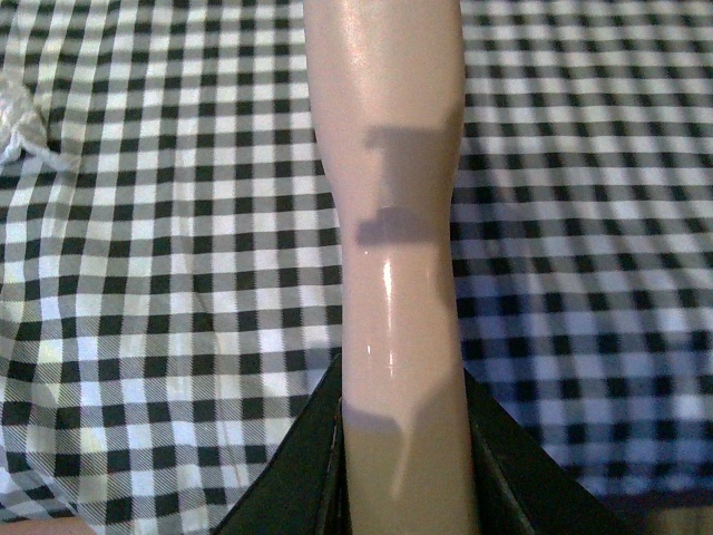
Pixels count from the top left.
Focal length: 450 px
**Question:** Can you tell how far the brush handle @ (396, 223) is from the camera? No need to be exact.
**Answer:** 8 centimetres

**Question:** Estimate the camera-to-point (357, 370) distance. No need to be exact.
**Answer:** 8 centimetres

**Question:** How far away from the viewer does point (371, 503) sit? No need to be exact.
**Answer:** 7 centimetres

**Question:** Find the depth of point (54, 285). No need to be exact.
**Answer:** 21 centimetres

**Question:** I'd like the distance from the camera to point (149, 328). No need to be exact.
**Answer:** 20 centimetres

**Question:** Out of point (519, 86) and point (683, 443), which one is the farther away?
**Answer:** point (519, 86)

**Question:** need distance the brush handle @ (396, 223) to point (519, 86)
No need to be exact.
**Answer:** 21 centimetres

